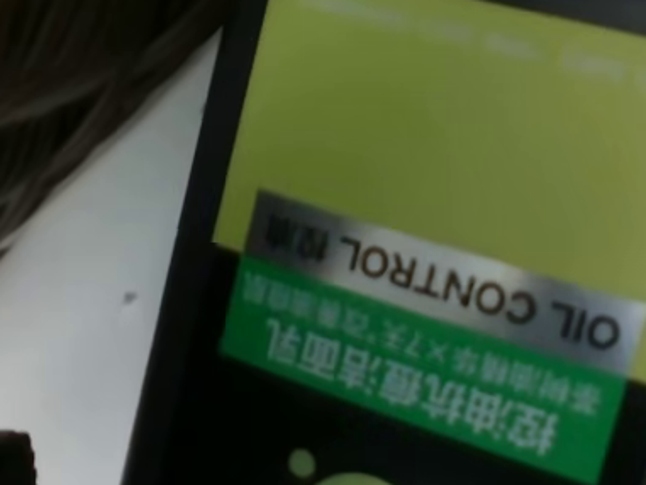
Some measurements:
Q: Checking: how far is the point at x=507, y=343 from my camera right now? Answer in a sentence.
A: The depth of the point at x=507, y=343 is 10.5 centimetres.
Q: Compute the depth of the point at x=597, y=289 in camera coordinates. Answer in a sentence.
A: From the viewpoint of this photo, the point at x=597, y=289 is 10.1 centimetres away.
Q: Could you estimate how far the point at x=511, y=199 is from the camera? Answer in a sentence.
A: The point at x=511, y=199 has a depth from the camera of 10.2 centimetres.
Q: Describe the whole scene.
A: A black and yellow-green package with printed text fills most of the view, appearing upside down and tilted against a white surface. It has a silver band and a green band with Chinese characters. Something dark brown with a streaked, hair-like look is in the upper left corner.
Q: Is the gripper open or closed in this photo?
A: It can't be determined, because the gripper's jaws aren't clearly visible.
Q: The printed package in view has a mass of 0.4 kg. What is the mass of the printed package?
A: 0.4 kg
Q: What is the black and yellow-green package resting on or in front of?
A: A white surface
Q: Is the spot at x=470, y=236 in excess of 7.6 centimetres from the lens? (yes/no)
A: Yes.
